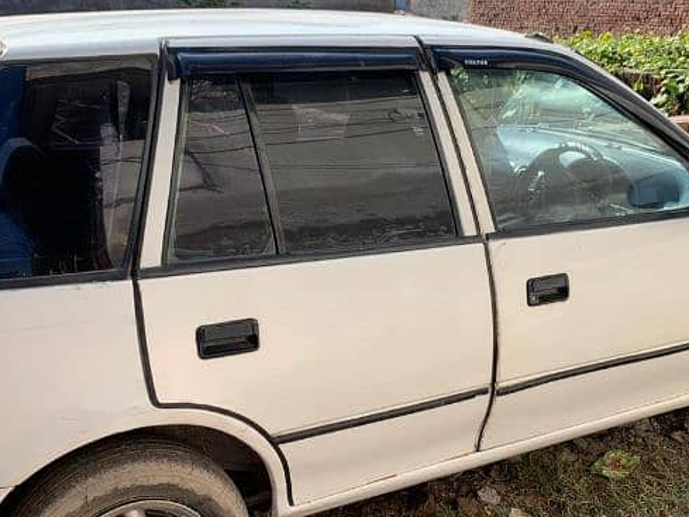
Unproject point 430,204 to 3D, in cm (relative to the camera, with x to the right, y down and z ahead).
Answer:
(27, -17, 270)

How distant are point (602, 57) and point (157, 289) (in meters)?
10.7

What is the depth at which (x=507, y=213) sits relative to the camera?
110 inches

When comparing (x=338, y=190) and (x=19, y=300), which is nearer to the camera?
(x=19, y=300)

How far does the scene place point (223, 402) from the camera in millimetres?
2359

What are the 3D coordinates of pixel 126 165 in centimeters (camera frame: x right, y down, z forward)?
(-58, -25, 231)

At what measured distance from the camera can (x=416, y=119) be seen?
8.93 ft

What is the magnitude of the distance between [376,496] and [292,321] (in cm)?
98

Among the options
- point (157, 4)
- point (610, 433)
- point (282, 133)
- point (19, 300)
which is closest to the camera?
point (19, 300)

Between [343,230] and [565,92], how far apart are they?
1075mm

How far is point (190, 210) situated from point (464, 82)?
1.03m

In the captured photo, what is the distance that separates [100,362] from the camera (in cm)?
220

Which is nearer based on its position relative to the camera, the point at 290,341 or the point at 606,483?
the point at 290,341

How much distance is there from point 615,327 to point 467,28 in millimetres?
1177

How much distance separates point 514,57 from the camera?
2892mm

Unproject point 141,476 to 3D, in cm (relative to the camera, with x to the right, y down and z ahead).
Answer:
(-55, 59, 232)

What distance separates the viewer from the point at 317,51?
8.39ft

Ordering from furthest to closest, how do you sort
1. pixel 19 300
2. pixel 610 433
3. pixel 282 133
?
pixel 610 433 > pixel 282 133 > pixel 19 300

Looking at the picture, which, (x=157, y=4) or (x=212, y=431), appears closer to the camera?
(x=212, y=431)

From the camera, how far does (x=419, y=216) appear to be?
2.68m

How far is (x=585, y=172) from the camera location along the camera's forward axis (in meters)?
3.07

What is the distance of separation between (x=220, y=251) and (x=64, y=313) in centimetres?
45

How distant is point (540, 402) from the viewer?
2.94 meters
